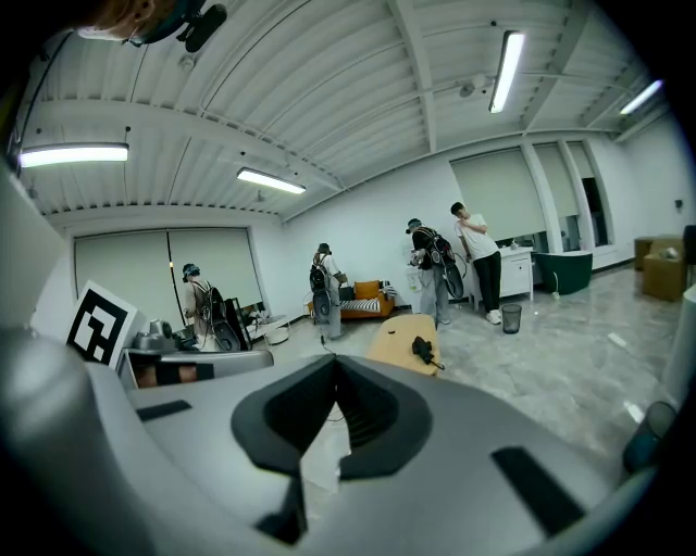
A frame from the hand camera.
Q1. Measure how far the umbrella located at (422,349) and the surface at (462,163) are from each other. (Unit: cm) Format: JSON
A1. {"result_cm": 316}

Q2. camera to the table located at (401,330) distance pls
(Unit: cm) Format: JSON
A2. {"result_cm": 130}

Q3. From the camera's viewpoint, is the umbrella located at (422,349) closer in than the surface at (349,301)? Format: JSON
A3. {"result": true}

